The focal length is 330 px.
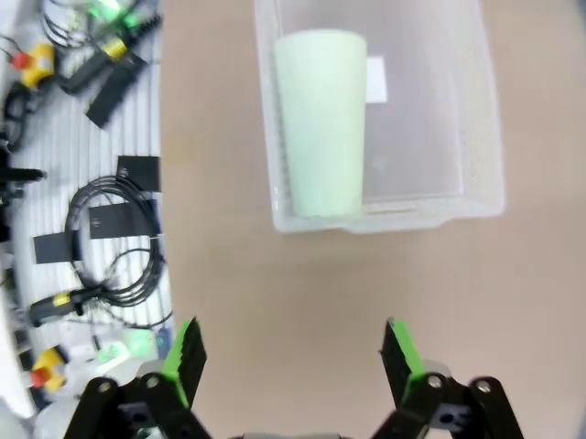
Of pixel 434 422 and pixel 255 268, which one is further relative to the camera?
pixel 255 268

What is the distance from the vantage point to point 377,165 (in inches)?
13.48

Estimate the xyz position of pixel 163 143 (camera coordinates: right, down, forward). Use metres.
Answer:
(-0.157, -0.105, 0.370)

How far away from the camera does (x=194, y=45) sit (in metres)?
0.357

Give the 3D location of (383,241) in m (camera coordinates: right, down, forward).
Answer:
(0.095, 0.012, 0.348)

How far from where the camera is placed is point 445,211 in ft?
1.087

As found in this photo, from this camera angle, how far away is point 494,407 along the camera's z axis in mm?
72

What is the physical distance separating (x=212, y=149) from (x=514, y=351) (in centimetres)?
44.3

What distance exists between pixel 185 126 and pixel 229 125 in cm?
5.5

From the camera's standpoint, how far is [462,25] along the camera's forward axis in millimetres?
314

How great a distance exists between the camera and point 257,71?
0.349 meters

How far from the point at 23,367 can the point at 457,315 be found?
35.41 inches

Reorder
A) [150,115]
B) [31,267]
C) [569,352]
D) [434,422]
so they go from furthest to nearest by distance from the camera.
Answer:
[31,267], [150,115], [569,352], [434,422]

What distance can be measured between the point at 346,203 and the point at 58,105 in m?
0.647

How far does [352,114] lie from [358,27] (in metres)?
0.151

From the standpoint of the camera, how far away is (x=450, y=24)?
31.6cm

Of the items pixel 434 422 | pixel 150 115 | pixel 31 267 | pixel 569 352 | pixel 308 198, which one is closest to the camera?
pixel 434 422

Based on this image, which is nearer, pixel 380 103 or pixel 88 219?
pixel 380 103

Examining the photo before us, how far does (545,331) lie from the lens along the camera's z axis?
32.8 cm

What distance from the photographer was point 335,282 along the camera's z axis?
357mm

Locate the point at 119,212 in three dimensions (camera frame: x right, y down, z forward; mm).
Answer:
(-302, -31, 523)

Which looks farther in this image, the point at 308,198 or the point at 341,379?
the point at 341,379

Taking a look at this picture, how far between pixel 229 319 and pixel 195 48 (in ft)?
1.093
